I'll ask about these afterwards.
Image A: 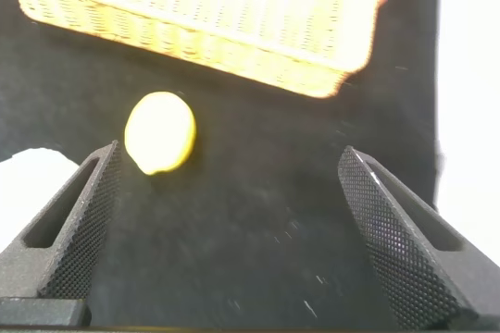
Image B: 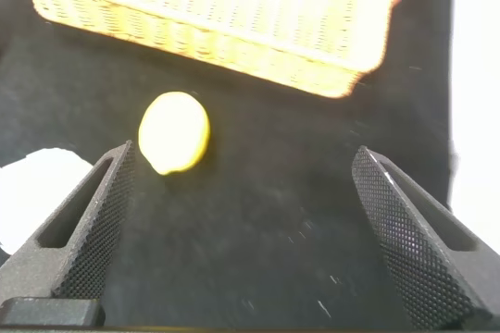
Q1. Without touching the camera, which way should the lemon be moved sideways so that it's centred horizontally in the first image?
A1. right

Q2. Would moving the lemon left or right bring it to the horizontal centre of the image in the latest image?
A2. right

